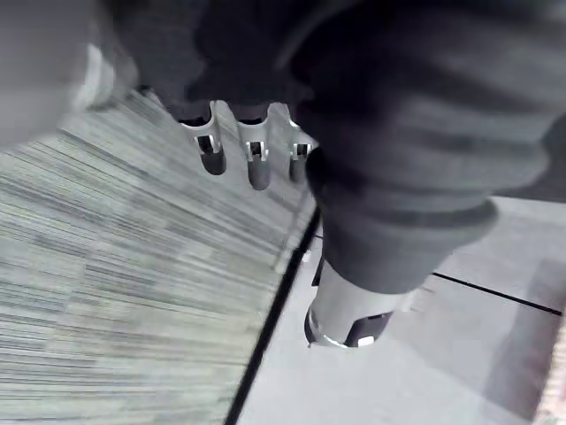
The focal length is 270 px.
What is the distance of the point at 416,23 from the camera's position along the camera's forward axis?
0.164 feet

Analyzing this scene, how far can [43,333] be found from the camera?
0.547 metres

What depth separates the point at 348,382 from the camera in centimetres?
64.7

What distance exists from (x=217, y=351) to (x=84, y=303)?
420 mm

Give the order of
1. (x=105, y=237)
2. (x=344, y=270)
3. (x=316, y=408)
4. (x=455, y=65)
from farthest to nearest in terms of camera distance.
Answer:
1. (x=316, y=408)
2. (x=105, y=237)
3. (x=344, y=270)
4. (x=455, y=65)

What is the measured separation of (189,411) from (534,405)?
876 millimetres

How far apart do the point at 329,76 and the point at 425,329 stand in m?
0.651

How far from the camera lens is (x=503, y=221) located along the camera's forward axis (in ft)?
1.814

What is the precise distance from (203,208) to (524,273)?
27.98 inches

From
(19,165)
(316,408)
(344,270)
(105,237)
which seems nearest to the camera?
(344,270)

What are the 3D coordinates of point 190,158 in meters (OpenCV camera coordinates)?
(-0.243, -0.153, 0.645)

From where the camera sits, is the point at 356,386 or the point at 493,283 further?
the point at 356,386

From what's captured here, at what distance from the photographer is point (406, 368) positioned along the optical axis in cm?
57.7

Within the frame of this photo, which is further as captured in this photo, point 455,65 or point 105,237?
point 105,237

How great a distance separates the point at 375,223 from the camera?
0.195 ft

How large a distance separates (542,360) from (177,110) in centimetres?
64.4

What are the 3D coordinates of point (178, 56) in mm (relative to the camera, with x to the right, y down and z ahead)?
(-35, -52, 84)

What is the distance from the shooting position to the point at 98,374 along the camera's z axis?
638 mm

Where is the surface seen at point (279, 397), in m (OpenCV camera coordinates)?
(-0.032, 0.494, 0.755)

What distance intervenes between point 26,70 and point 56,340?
69.0cm

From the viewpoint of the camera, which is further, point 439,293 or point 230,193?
point 230,193

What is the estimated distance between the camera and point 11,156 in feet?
1.485

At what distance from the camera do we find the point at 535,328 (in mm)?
469
